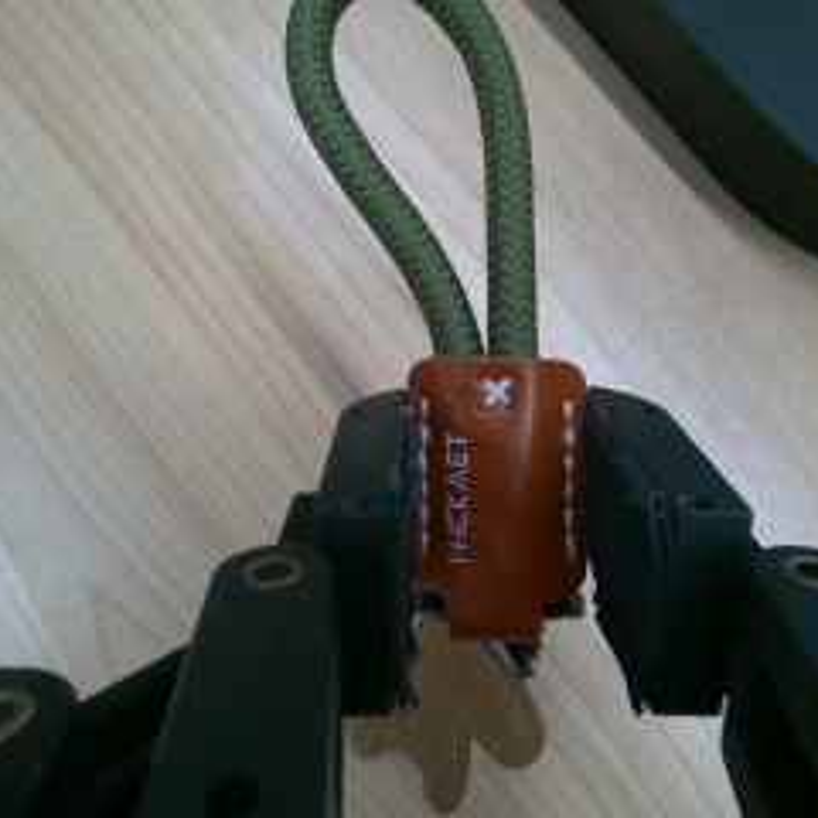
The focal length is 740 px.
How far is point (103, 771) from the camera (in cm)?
6.2
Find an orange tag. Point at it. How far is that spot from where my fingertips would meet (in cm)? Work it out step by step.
Where the fingertips would meet: at (493, 451), depth ≈ 11.2 cm
Orange tag: at (499, 529), depth ≈ 9.7 cm
Ahead = object depth - fingertip depth = 9.7 - 11.2 = -1.5 cm
Right of the fingertips ≈ 0.0 cm
Down from the fingertips ≈ 0.9 cm
Total distance = sqrt(ahead^2 + right^2 + down^2) = sqrt((-1.5)^2 + 0.0^2 + 0.9^2) = 1.7 cm
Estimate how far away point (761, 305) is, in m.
0.18
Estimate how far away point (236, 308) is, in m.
0.18
